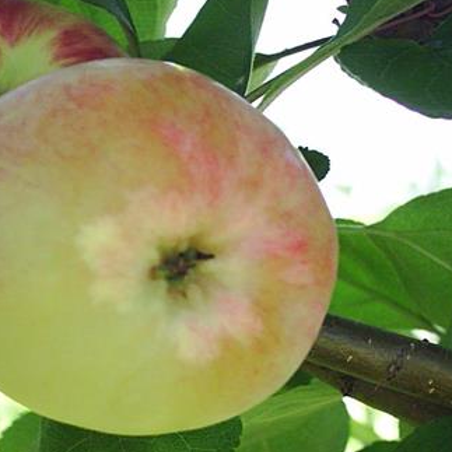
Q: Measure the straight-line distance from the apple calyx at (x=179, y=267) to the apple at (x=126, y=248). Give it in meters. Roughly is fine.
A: I get 0.01 m.
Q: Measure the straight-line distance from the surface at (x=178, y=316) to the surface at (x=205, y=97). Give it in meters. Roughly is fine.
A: I get 0.04 m.
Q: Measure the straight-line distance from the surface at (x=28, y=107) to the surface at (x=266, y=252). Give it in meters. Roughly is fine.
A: I get 0.05 m.
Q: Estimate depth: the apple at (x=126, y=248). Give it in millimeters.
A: Depth: 369 mm.
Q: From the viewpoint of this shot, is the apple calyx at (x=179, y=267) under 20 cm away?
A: No.
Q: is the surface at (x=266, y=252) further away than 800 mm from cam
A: No.
